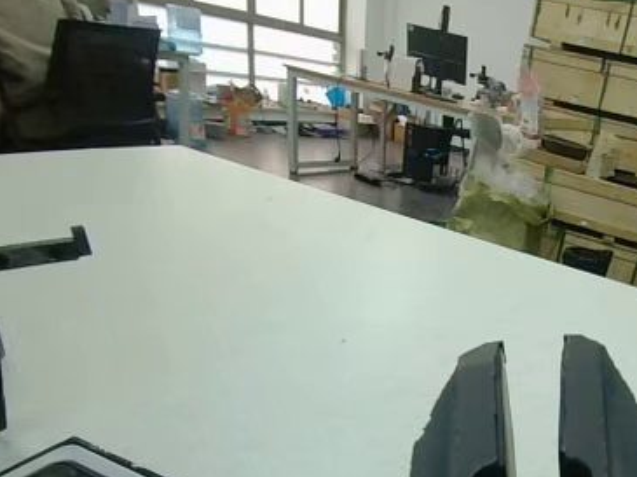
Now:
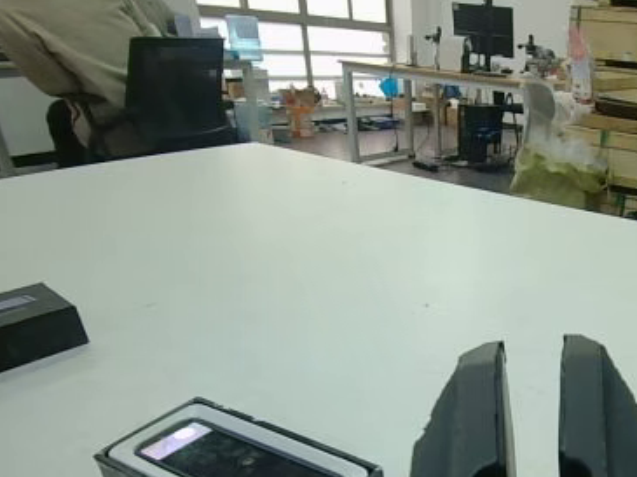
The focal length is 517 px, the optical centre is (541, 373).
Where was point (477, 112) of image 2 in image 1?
[425, 133]
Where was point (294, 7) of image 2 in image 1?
[241, 5]
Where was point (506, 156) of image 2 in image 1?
[452, 179]
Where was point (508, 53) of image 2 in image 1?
[461, 79]
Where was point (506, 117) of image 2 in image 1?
[455, 141]
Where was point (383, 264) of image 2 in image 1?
[302, 292]
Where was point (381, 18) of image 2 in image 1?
[333, 27]
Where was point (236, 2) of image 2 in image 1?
out of view
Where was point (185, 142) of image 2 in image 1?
[106, 130]
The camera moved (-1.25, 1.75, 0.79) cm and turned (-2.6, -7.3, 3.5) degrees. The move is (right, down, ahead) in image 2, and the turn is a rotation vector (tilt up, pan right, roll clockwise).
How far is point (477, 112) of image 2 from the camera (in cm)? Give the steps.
Same point in image 1: (425, 133)
Lens distortion: small
Without the rotation = (425, 133) rotated by (2.6, 7.3, -3.5) degrees = (476, 115)
Disparity in y = 115 - 112 = 3 px, too small to triangulate
Depth ≈ 384.3 cm
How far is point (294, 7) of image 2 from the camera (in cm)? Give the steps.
Same point in image 1: (241, 5)
Lens distortion: small
Without the rotation = (241, 5) rotated by (2.6, 7.3, -3.5) degrees = (294, 11)
Disparity in y = 11 - 7 = 4 px, too small to triangulate
Depth ≈ 406.4 cm
